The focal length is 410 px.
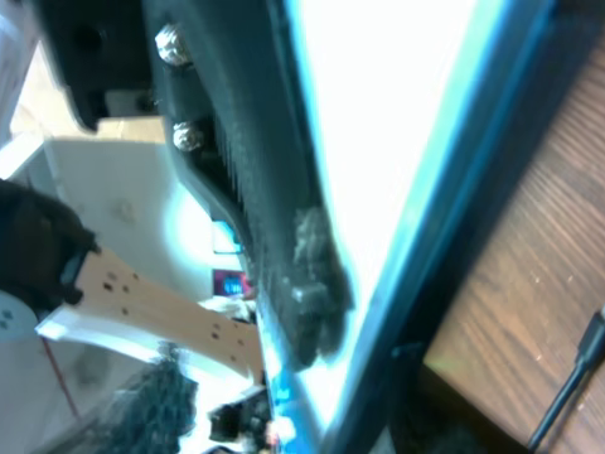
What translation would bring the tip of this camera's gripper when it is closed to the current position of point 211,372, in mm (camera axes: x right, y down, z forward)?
(-82, 97, 273)

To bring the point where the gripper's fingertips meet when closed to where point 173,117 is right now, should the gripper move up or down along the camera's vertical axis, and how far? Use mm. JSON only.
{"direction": "up", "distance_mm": 58}

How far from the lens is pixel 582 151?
0.194 m

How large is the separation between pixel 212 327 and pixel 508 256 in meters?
0.251

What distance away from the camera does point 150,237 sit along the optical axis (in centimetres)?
349.5

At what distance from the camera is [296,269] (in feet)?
0.196

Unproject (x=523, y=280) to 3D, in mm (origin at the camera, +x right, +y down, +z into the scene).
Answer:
(128, 31, 236)

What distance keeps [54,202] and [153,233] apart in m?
3.361

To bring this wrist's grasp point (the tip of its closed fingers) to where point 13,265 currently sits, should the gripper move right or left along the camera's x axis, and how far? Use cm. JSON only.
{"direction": "left", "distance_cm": 19.0}

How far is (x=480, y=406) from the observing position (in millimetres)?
279

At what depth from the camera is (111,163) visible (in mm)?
3379

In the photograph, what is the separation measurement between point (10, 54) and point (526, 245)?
286 millimetres

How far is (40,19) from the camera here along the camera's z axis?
9.4 cm

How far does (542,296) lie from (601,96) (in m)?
0.104

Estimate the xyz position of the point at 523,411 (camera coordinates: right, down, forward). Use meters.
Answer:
(0.127, 0.106, 0.233)

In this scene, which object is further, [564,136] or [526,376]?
[526,376]

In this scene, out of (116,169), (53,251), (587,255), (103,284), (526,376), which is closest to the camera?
(587,255)

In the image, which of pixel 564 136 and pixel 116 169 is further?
pixel 116 169

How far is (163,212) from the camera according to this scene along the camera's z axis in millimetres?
3443

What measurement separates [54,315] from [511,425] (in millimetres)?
310

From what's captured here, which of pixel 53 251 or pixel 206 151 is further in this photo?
pixel 53 251

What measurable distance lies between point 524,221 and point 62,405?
169.76 inches

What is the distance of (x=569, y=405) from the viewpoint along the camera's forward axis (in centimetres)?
19.9

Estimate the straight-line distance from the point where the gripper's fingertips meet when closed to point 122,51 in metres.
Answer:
0.091

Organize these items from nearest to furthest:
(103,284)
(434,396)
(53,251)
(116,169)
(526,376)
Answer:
(434,396) < (526,376) < (53,251) < (103,284) < (116,169)

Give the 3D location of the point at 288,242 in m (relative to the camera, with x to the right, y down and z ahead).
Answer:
(-0.002, 0.002, 0.061)

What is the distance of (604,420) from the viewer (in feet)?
0.588
